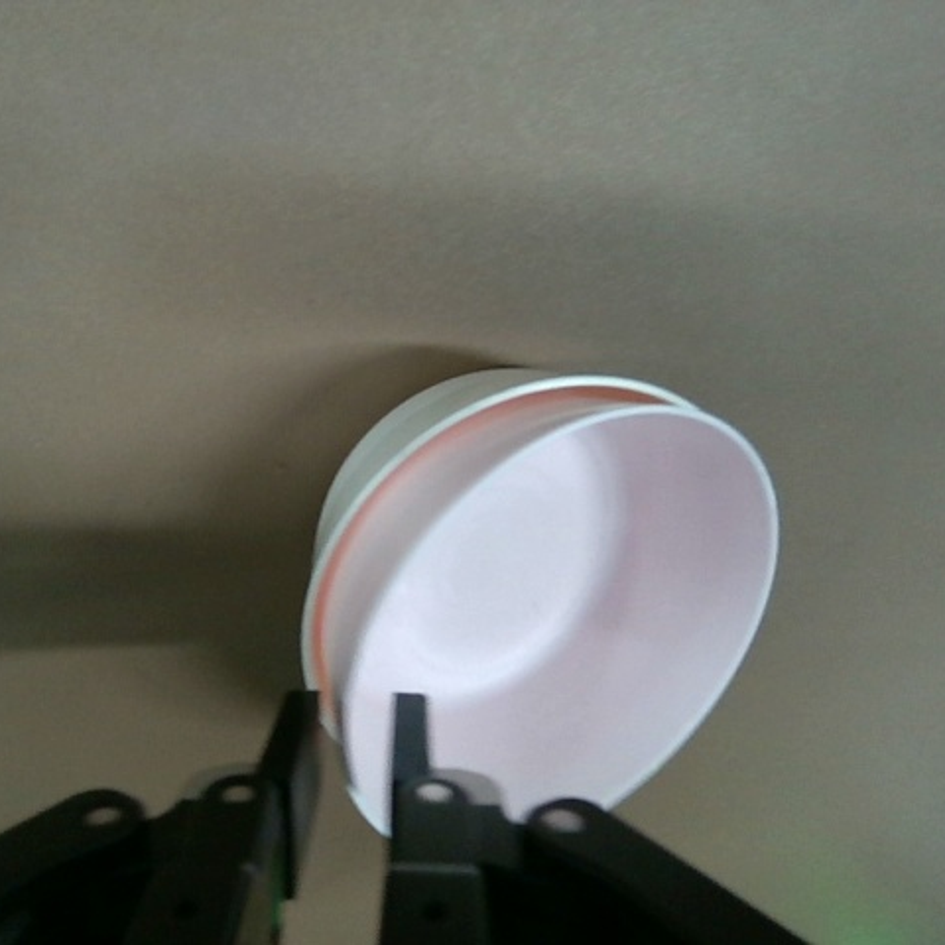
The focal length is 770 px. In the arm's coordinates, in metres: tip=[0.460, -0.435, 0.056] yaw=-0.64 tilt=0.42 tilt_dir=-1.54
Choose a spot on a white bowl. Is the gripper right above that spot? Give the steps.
White bowl: pixel (375, 471)
Spot straight below the gripper: (351, 753)
Gap right in the picture ≈ 0.013 m
Gap up in the picture ≈ 0.057 m
Picture right, in the arm's axes = (cos(yaw), sin(yaw)) = (cos(-0.64), sin(-0.64)) = (0.802, -0.597)
Picture up, in the arm's axes = (-sin(yaw), cos(yaw)) = (0.597, 0.802)
Move = gap right × picture right + gap up × picture up = 0.013 × (0.802, -0.597) + 0.057 × (0.597, 0.802) = (0.044, 0.038) m
Target = tip + move = (0.460, -0.435) + (0.044, 0.038) = (0.504, -0.397) m
Length of the move = √(0.044² + 0.038²) = 0.058 m
Lined up (within 0.02 m)? 0.058 ≥ 0.02, so no
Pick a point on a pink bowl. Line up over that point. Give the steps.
Pink bowl: pixel (556, 593)
Spot straight below the gripper: (351, 753)
Gap right in the picture ≈ 0.069 m
Gap up in the picture ≈ 0.004 m
Picture right, in the arm's axes = (cos(yaw), sin(yaw)) = (cos(-0.64), sin(-0.64)) = (0.802, -0.597)
Picture up, in the arm's axes = (-sin(yaw), cos(yaw)) = (0.597, 0.802)
Move = gap right × picture right + gap up × picture up = 0.069 × (0.802, -0.597) + 0.004 × (0.597, 0.802) = (0.058, -0.038) m
Target = tip + move = (0.460, -0.435) + (0.058, -0.038) = (0.518, -0.473) m
Length of the move = √(0.058² + (-0.038)²) = 0.069 m
Already lined up (within 0.02 m)? 0.069 ≥ 0.02, so no
